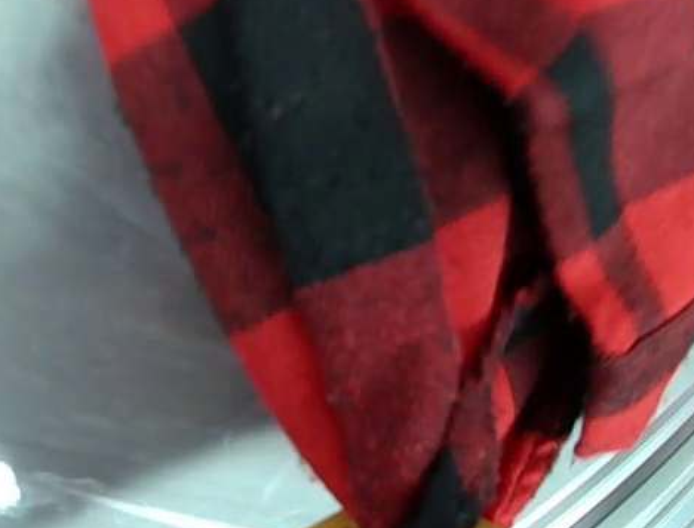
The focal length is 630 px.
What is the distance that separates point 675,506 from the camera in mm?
216

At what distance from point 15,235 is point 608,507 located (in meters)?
0.198

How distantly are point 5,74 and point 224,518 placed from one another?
0.327 feet

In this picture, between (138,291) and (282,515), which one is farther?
(282,515)

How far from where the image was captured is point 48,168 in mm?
100

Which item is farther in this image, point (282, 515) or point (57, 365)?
point (282, 515)

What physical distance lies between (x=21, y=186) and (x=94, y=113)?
0.73 inches

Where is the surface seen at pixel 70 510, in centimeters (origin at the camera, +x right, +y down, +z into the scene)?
(-5.8, 5.2, 11.2)

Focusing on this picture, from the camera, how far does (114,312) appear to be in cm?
11.0

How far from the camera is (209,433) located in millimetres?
123

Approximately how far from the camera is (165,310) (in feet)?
0.375

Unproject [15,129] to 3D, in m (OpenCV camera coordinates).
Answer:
(-0.059, -0.022, 0.095)

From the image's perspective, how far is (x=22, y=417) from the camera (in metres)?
0.105

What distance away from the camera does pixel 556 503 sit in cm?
17.7

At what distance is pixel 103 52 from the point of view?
10.0 centimetres

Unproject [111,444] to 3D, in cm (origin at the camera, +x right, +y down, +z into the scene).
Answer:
(-4.7, 3.6, 11.4)

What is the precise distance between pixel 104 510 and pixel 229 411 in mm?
36

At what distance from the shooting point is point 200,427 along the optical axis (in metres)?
0.121

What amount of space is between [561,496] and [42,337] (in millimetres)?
153

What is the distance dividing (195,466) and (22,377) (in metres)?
0.040
